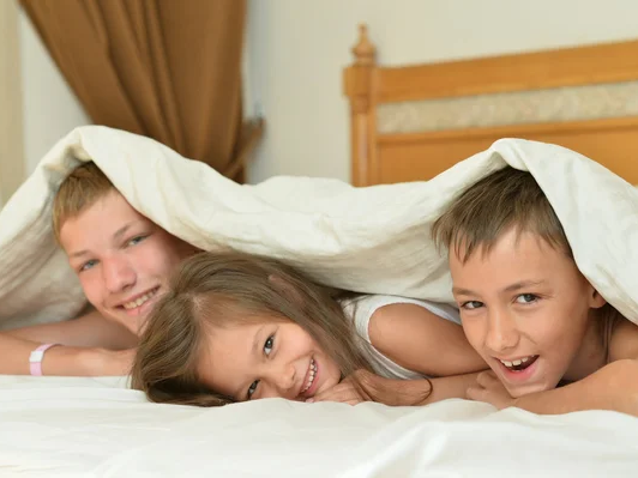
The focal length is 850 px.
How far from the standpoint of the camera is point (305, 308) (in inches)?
49.4

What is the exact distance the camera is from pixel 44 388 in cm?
120

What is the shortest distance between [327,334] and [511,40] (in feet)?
4.51

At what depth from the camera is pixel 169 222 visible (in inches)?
54.2

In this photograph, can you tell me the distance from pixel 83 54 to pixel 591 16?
1444 millimetres

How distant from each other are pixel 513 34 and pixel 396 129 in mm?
449

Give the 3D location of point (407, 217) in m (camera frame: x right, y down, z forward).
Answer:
(0.12, -0.03, 1.13)

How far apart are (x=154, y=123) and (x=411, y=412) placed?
1.92 meters

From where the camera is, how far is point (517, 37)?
229 centimetres

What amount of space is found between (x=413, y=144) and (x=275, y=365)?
1.44 metres

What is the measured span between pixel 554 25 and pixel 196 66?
117cm

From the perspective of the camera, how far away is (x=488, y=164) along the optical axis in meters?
1.05

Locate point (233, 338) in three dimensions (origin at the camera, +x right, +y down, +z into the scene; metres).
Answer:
(-0.12, 0.14, 1.19)

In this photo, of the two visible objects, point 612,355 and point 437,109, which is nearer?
point 612,355

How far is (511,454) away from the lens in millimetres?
726

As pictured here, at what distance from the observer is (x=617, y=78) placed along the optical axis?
6.73ft

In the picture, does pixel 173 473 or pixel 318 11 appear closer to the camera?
pixel 173 473

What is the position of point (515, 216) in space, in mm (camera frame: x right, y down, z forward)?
(240, -28, 1038)

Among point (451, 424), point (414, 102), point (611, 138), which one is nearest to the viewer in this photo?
point (451, 424)

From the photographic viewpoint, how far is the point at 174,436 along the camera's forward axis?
879 mm

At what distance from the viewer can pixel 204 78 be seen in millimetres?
2793

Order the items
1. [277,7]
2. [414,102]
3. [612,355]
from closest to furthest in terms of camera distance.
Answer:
[612,355], [414,102], [277,7]

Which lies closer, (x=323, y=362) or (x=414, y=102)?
(x=323, y=362)
